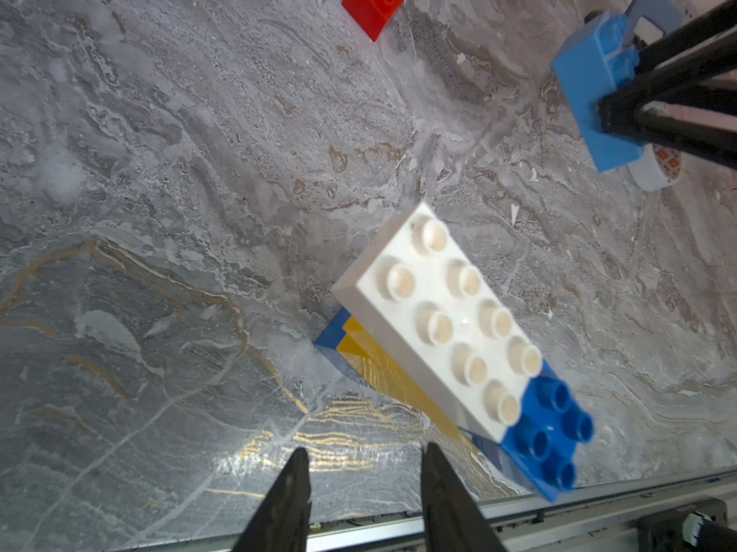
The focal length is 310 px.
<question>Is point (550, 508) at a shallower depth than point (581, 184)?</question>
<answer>Yes</answer>
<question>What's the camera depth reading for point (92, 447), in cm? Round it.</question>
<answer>13cm</answer>
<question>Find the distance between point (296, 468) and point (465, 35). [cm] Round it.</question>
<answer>33cm</answer>
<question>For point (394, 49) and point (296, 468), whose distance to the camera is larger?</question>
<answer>Point (394, 49)</answer>
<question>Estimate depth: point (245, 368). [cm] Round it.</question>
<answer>17cm</answer>
